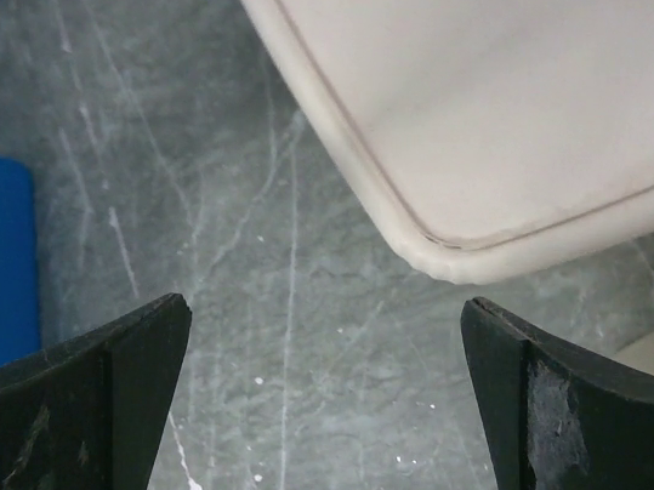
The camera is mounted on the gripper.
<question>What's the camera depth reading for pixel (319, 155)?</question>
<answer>Depth: 402 mm.</answer>
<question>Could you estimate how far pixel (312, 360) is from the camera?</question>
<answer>It's about 417 mm away.</answer>
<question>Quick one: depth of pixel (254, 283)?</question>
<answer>About 436 mm.</answer>
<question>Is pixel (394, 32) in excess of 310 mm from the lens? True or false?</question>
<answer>False.</answer>
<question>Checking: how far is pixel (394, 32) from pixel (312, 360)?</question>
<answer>About 303 mm, straight-line.</answer>
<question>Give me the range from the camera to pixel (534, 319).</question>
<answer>Around 340 mm.</answer>
